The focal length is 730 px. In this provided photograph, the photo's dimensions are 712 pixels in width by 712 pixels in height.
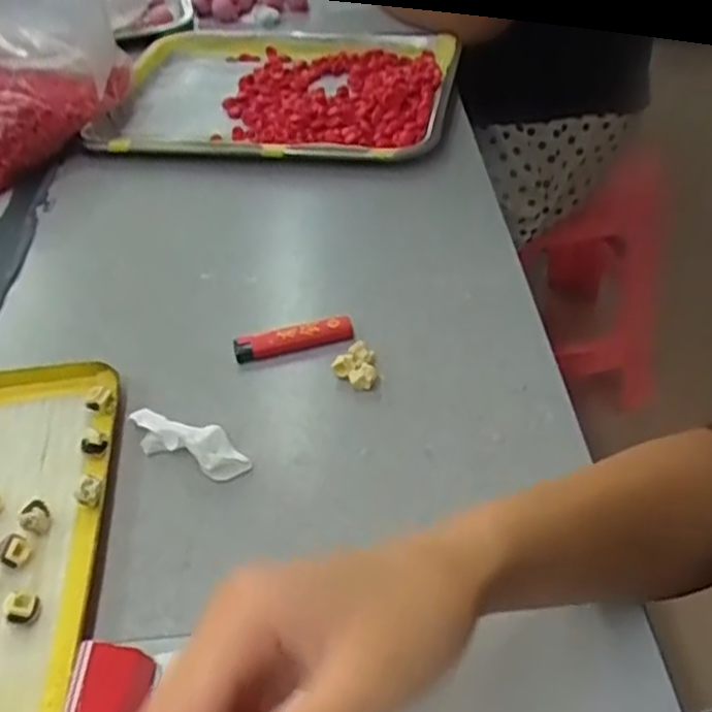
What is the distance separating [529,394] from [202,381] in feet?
0.67

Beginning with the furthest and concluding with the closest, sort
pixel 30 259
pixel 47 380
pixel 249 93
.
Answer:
pixel 249 93 → pixel 30 259 → pixel 47 380

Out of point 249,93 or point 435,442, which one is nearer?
point 435,442

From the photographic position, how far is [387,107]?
0.67 m

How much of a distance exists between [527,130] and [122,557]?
2.489ft

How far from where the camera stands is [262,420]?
44.7 cm

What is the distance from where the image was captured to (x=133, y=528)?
39.7 centimetres

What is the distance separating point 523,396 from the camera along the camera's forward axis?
0.44 m

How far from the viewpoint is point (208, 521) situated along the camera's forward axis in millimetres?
398

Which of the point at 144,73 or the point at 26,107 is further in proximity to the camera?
the point at 144,73

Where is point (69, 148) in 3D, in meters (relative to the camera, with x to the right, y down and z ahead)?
(-0.261, -0.189, 0.667)

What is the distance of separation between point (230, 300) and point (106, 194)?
17.2 centimetres

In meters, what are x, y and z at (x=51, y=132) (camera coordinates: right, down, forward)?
(-0.268, -0.196, 0.644)

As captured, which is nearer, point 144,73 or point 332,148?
point 332,148

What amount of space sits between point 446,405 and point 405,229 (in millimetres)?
179

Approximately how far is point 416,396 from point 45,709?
254mm

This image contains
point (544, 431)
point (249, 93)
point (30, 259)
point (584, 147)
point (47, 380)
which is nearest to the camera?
point (544, 431)

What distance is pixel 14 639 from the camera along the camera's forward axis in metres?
0.36

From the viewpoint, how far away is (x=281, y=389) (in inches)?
18.40

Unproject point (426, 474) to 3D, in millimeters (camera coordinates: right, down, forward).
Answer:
(40, 66, 410)

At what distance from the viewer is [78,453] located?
16.72 inches

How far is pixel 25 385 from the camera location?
0.47 meters

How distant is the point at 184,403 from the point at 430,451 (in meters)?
0.16
